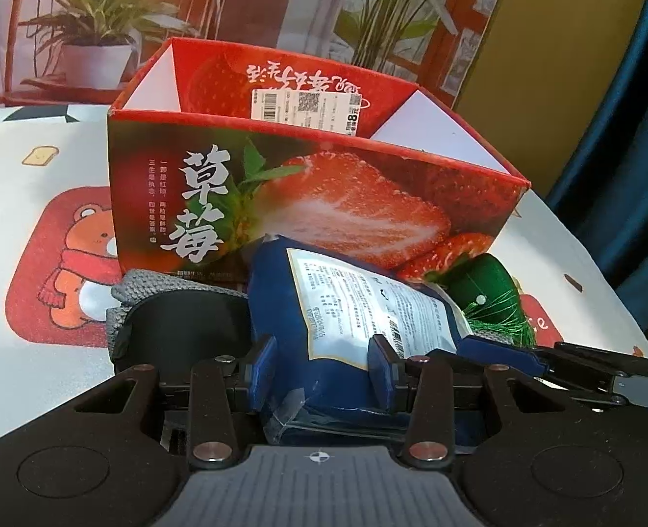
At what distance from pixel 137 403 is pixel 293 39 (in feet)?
2.063

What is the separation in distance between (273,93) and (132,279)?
0.881 ft

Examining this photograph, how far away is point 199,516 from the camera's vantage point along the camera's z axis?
4.3 centimetres

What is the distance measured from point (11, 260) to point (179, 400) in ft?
0.774

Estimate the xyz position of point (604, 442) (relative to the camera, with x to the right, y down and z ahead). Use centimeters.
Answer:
(5.6, 3.6, 5.0)

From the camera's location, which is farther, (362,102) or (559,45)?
(559,45)

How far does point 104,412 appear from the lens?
73 mm

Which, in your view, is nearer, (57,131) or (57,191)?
(57,191)

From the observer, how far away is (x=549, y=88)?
0.584 meters

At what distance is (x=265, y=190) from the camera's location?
20.7 centimetres

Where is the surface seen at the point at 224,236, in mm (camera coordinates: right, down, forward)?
(-62, -16, 223)

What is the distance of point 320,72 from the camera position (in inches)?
14.46

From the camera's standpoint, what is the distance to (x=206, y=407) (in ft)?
0.243

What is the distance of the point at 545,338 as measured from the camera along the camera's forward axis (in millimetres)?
308

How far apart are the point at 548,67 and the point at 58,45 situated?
0.926 m

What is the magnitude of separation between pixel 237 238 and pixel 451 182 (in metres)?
0.145

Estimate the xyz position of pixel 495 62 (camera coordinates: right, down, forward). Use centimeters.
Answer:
(35.2, -40.7, 60.8)

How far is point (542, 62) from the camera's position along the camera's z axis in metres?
0.562

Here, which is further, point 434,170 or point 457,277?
point 457,277

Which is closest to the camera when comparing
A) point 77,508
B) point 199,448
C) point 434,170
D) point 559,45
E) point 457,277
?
point 77,508

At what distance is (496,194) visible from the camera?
0.816 ft

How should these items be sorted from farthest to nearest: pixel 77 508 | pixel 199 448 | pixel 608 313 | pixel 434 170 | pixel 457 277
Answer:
pixel 608 313, pixel 457 277, pixel 434 170, pixel 199 448, pixel 77 508

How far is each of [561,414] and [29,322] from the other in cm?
27.3
